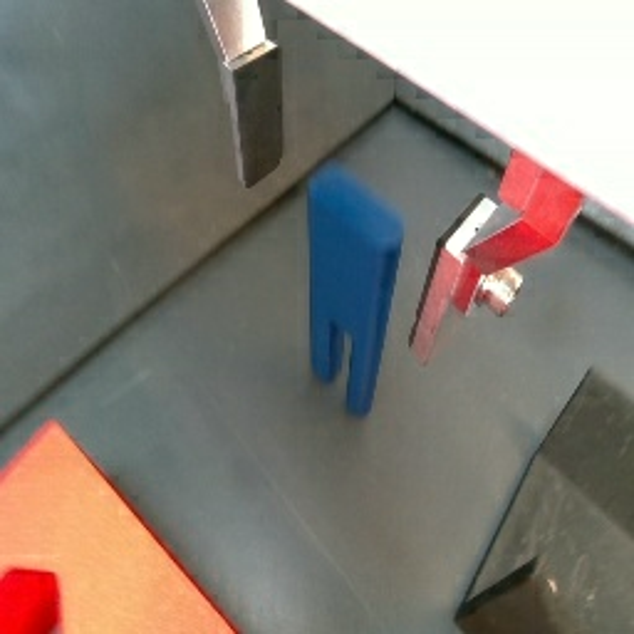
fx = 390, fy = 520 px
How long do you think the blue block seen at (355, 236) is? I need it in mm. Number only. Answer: 100
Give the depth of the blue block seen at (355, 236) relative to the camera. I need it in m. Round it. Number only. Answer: 0.14
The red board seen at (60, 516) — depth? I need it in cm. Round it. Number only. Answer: 14
